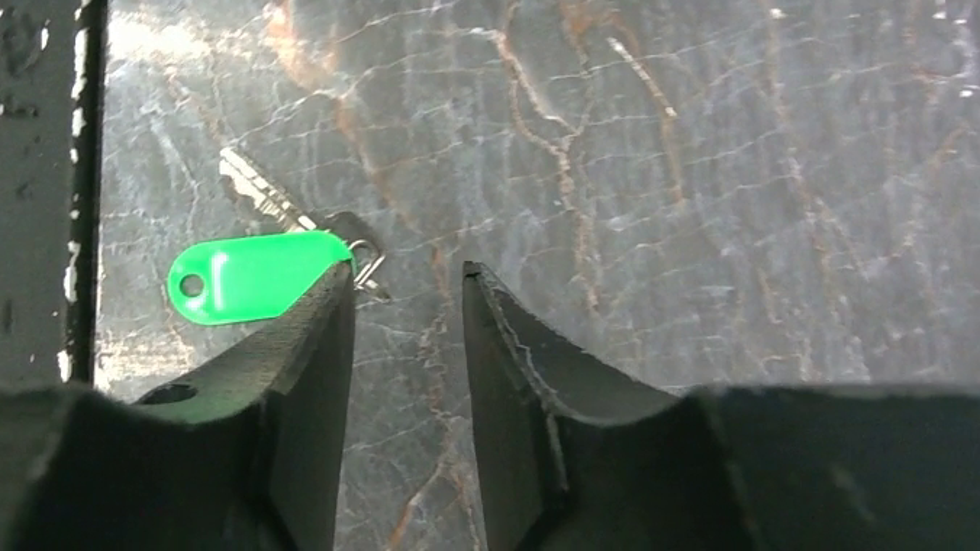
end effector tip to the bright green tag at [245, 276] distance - 4.6 cm
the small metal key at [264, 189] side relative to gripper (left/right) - left
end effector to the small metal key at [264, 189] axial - 3.0 cm
